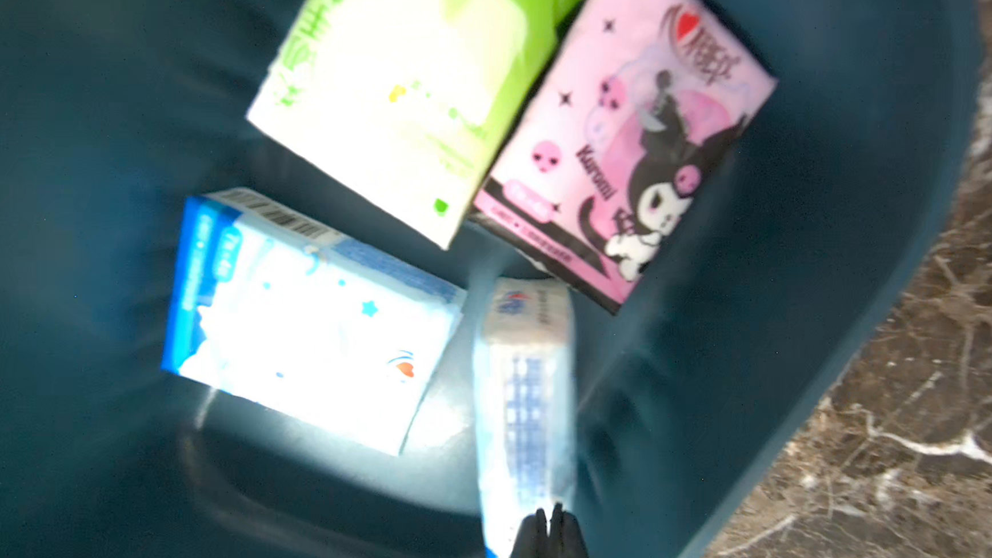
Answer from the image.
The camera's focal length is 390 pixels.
**Question:** Compared with the blue-white packet at (306, 323), does the pink packet at (649, 97) have more room between it and the photo's top edge?
**Answer:** no

**Question:** Which side should I shove the pink packet at (649, 97) from, right or left, so it slides out of the frame across the closer side edge?
**Answer:** left

**Question:** Suppose a hand presses on the camera-view right side of the blue-white packet at (306, 323) and shoves it sideways; will the blue-white packet at (306, 323) go toward the gripper or away from the gripper?
**Answer:** away from the gripper

**Question:** Does a band rising from the image's bottom edge touch the pink packet at (649, 97) before it touches the blue-white packet at (306, 323)?
**Answer:** no

